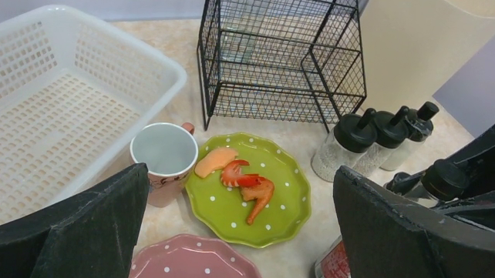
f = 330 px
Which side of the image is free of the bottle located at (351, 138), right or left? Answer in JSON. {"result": "left"}
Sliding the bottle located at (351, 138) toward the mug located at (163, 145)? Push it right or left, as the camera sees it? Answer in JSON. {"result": "left"}
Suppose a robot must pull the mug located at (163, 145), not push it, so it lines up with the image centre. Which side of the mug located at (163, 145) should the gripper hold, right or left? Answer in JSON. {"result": "right"}
